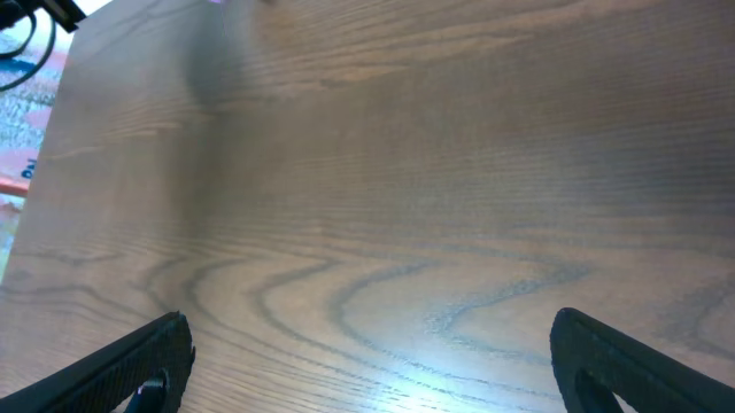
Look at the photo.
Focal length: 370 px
<question>the camera and the point at (275, 388) more than 40 centimeters apart?</question>
<answer>nope</answer>
<question>Guess how far the point at (114, 255) is from the lens. I need it in cm.</question>
<answer>53.0 centimeters</answer>
<question>distance from camera to the point at (358, 114)? I need it in cm.</question>
<answer>35.9 centimeters</answer>
<question>From this vantage point, how far off is the point at (455, 199)? I need it in cm.</question>
<answer>29.0 centimeters</answer>
<question>What distance separates the point at (557, 178) from the camera? I need it in cm.</question>
<answer>25.6 centimeters</answer>
<question>Has the point at (513, 37) got more than 50 centimeters of space between it and the camera?</question>
<answer>nope</answer>
<question>Work out how far the point at (575, 84) is from the camera's viewpoint. I need it in cm.</question>
<answer>26.3 centimeters</answer>
